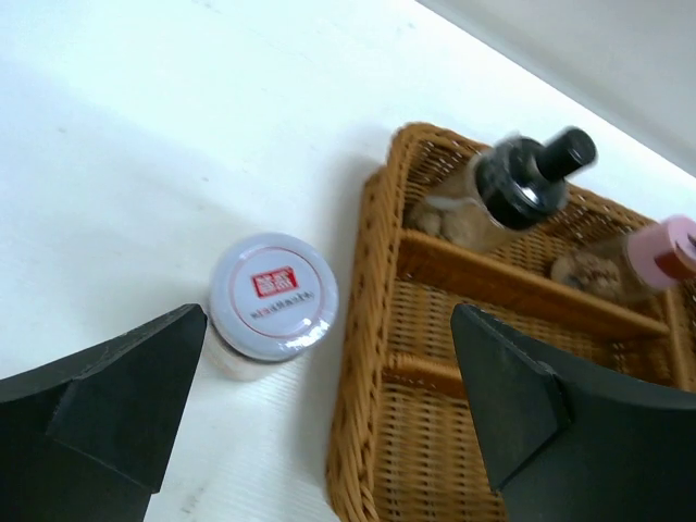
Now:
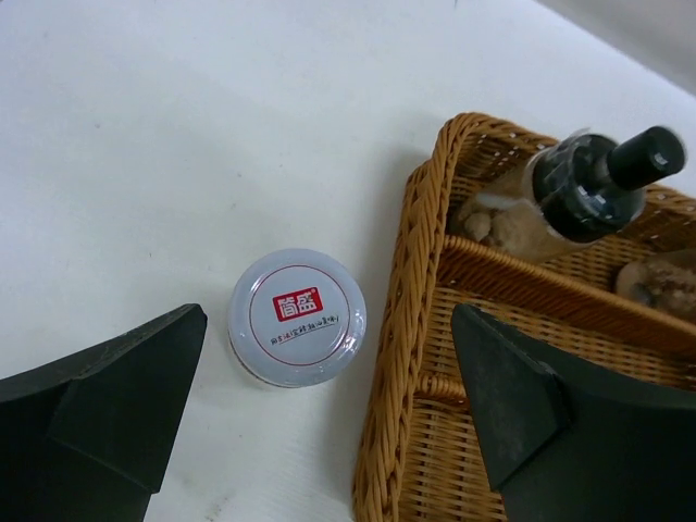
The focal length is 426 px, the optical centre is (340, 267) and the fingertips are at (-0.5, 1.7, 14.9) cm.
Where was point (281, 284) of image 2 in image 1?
[258, 265]
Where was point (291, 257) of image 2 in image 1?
[267, 241]
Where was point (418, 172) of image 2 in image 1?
[373, 177]
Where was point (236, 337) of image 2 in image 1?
[218, 314]
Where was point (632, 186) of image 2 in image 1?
[556, 178]
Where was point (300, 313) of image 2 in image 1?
[277, 290]
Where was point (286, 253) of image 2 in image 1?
[261, 238]
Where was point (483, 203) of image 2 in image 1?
[432, 205]
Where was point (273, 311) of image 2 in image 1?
[252, 289]
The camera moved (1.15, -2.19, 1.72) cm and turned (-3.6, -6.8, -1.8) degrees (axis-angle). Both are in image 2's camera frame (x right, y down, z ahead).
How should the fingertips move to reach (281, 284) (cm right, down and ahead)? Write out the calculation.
Match in image 1: (258, 265)
Lens distortion: small
With the camera's turn undone = (258, 265) rotated by (3.6, 6.8, 1.8) degrees = (310, 237)
Shift in y = 237 - 284 = -47 px
Pixels from centre = 237 - 267 = -30 px
Depth = (focal length * move down - pixels from centre * move ahead) / shift = (426 * (-2.19) - (-30) * 1.72) / (-47) = (-932.94 - (-51.6)) / (-47) = -881.34 / (-47) = 18.8 cm
Right of the camera = (x - centre x) * depth / focal length = (281 - 340) * 18.8 / 426 = -2.6 cm
Down from the camera = (y - centre y) * depth / focal length = (284 - 267) * 18.8 / 426 = 0.8 cm
Offset = (right, down, depth) - fingertips = (-2.6, 0.8, 18.8) - (-0.5, 1.7, 14.9) = (-2.1, -0.9, 3.9) cm
Between the fingers? no
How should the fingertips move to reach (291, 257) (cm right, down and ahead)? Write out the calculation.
Match in image 1: (267, 241)
Lens distortion: small
With the camera's turn undone = (267, 241) rotated by (3.6, 6.8, 1.8) degrees = (319, 213)
Shift in y = 213 - 257 = -44 px
Pixels from centre = 213 - 267 = -54 px
Depth = (focal length * move down - pixels from centre * move ahead) / shift = (426 * (-2.19) - (-54) * 1.72) / (-44) = (-932.94 - (-92.88)) / (-44) = -840.06 / (-44) = 19.1 cm
Right of the camera = (x - centre x) * depth / focal length = (291 - 340) * 19.1 / 426 = -2.2 cm
Down from the camera = (y - centre y) * depth / focal length = (257 - 267) * 19.1 / 426 = -0.4 cm
Offset = (right, down, depth) - fingertips = (-2.2, -0.4, 19.1) - (-0.5, 1.7, 14.9) = (-1.7, -2.1, 4.2) cm
Between the fingers? no
